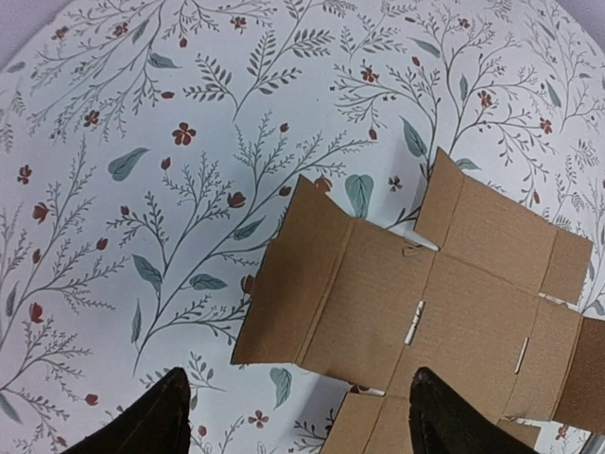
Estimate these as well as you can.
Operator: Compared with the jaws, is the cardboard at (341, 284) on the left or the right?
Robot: right
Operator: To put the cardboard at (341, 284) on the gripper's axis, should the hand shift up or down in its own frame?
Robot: down
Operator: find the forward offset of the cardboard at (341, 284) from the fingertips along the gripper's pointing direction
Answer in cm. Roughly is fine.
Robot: 10 centimetres
